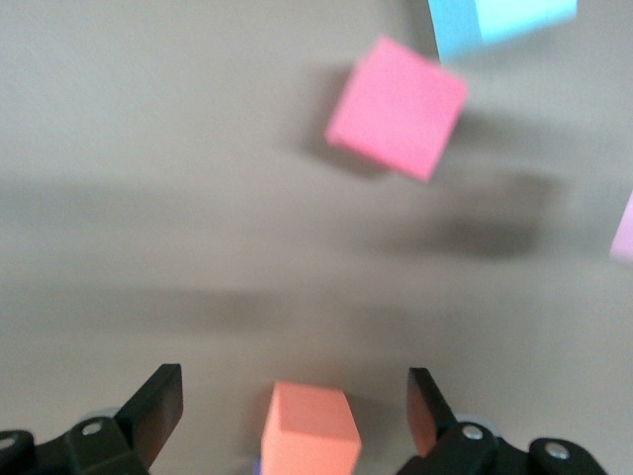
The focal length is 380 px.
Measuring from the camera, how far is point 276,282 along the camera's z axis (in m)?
0.29

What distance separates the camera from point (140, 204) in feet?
0.88

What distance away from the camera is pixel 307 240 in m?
0.29

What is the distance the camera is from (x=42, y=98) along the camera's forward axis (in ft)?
0.81

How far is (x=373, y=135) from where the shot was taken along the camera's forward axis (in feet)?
0.72

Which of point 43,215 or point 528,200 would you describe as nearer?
point 43,215

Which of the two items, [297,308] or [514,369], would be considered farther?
[514,369]

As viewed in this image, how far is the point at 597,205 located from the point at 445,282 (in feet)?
0.47

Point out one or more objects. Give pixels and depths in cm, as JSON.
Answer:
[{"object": "orange block", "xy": [309, 431], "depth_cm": 25.1}]

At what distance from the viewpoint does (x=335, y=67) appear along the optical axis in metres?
0.27

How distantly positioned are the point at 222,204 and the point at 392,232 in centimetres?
12.9

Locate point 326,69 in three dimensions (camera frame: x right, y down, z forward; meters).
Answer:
(0.005, -0.119, 0.264)

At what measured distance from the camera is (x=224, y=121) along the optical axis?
263 mm

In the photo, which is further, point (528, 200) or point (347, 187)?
point (528, 200)

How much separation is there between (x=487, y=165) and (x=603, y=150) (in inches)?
3.91

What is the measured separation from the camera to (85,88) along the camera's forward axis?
0.25 metres

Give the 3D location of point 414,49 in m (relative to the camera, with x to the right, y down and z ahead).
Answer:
(0.067, -0.135, 0.268)

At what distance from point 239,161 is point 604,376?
37.8 centimetres
